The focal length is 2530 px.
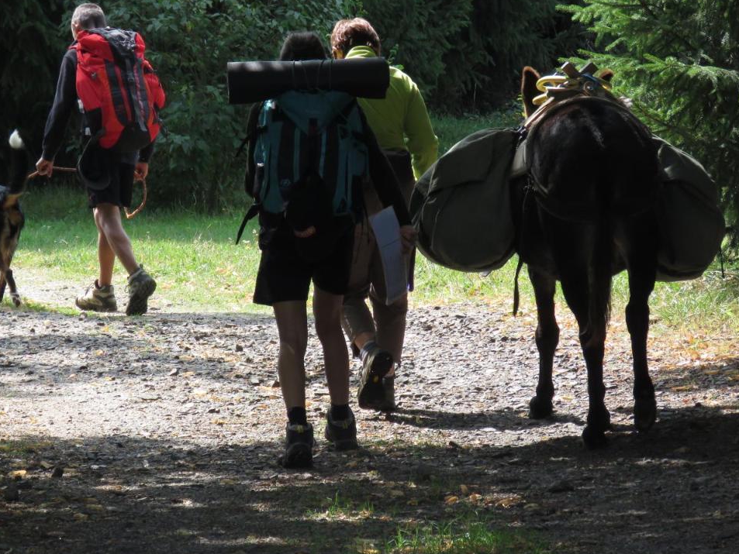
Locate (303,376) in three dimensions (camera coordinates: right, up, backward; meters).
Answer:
(-0.30, -0.46, -11.59)

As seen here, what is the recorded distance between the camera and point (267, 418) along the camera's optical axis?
46.2 ft

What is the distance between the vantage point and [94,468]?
38.0 ft

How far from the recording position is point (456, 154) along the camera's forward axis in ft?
42.9

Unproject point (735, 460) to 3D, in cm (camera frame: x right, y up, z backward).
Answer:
(162, -81, -1119)

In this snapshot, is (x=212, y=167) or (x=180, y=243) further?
(x=212, y=167)

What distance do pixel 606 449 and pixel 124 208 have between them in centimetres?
886

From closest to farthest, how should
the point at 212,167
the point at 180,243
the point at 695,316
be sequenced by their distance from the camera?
the point at 695,316 → the point at 180,243 → the point at 212,167

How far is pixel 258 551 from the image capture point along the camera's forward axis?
29.6 feet

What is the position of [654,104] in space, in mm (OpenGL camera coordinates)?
(2126, 1286, -18891)

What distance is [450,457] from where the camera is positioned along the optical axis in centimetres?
1205

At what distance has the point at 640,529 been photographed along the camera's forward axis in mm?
9273

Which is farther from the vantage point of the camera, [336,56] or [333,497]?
[336,56]

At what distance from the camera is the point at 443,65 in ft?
173

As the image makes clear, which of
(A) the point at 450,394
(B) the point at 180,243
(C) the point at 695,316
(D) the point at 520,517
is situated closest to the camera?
(D) the point at 520,517

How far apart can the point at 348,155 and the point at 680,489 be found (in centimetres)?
210

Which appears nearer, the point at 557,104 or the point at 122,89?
the point at 557,104

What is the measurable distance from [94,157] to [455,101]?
4339cm

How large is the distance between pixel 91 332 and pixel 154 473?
712cm

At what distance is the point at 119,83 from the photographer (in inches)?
763

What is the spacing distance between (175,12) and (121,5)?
2.76 ft

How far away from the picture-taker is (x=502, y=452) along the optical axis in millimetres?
12213

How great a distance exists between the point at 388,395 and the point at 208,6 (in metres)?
22.4
